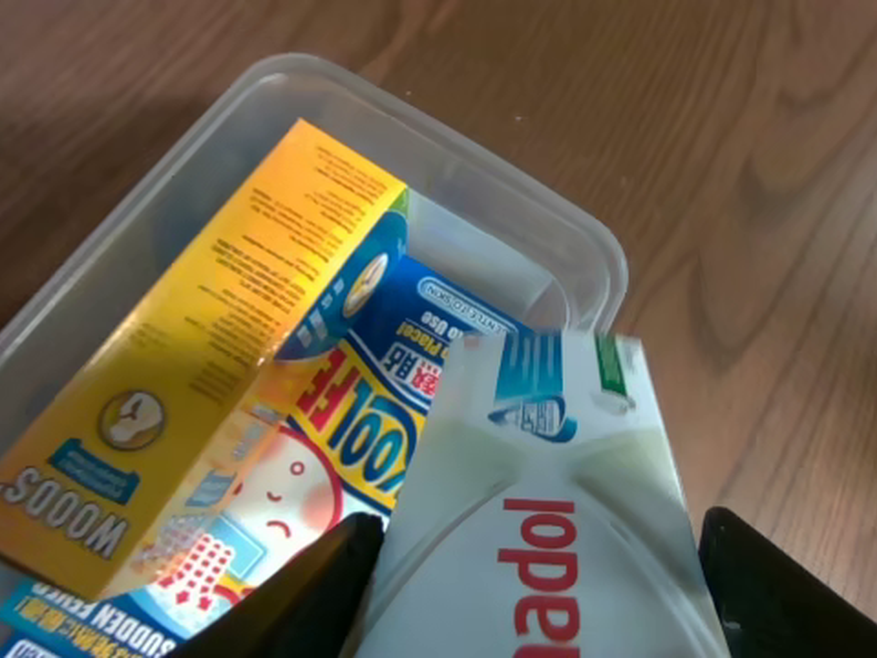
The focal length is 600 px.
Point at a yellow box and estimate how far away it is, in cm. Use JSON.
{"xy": [94, 503], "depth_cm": 14.7}
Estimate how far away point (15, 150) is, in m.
0.246
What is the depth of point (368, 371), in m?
0.223
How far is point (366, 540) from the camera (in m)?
0.087
